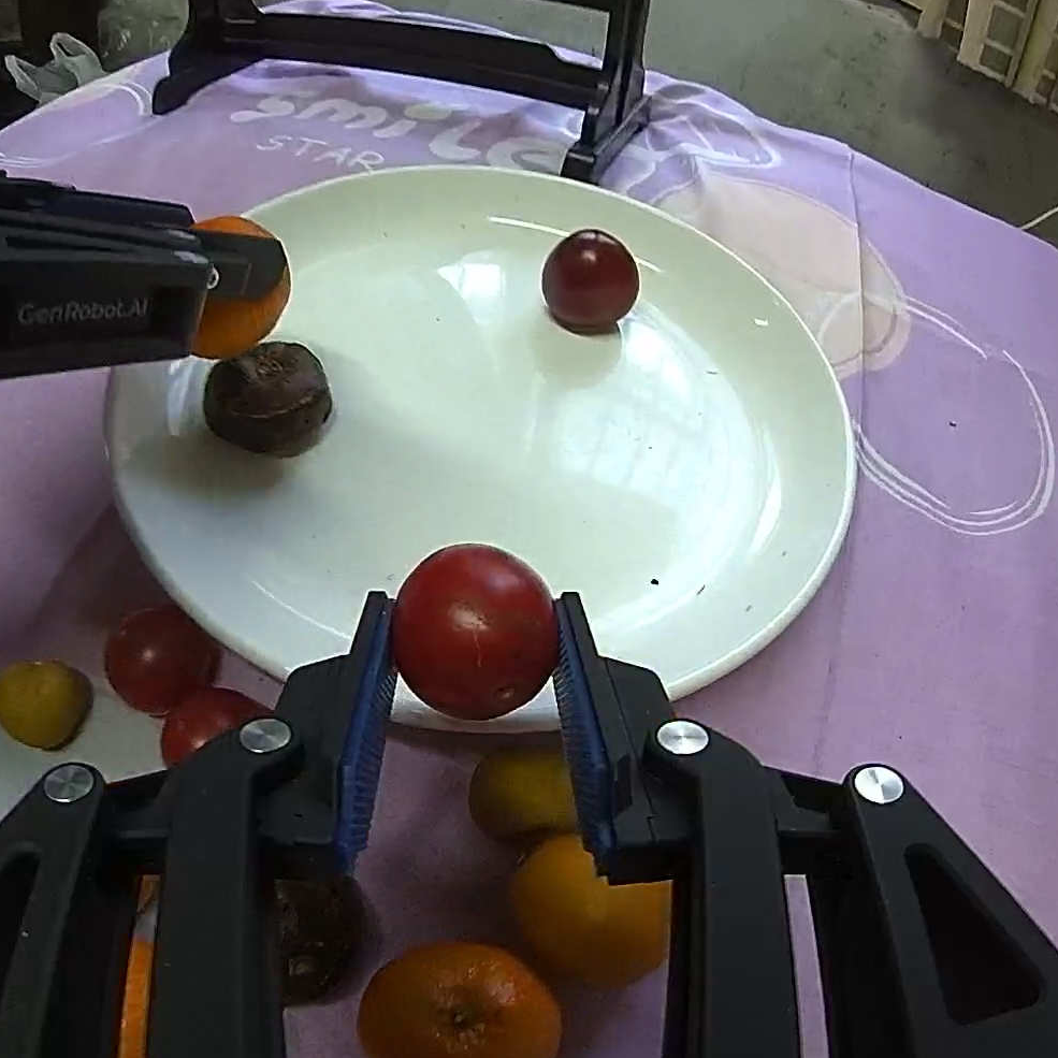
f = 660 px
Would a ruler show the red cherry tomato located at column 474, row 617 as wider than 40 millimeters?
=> No.
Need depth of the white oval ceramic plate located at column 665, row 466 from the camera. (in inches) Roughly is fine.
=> That's 9 inches.
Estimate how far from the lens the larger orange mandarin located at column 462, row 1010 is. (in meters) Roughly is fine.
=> About 0.09 meters.
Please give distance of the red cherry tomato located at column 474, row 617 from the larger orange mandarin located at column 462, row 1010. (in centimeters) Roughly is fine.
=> Somewhere around 8 centimeters.
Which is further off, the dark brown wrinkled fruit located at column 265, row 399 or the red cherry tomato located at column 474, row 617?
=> The dark brown wrinkled fruit is more distant.
